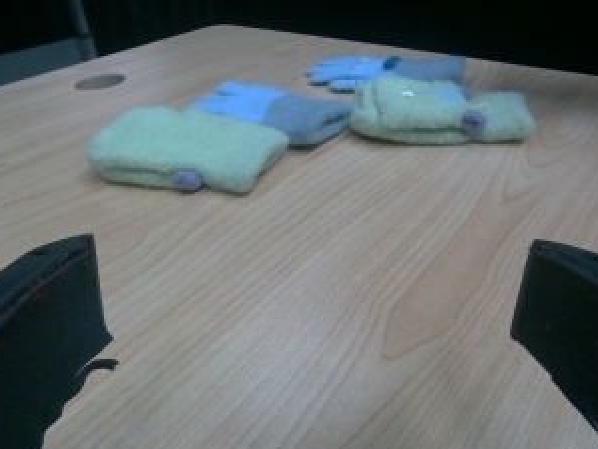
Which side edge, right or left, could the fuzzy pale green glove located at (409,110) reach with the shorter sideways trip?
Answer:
Right
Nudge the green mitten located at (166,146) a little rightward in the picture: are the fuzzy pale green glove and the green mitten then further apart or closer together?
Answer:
Closer together
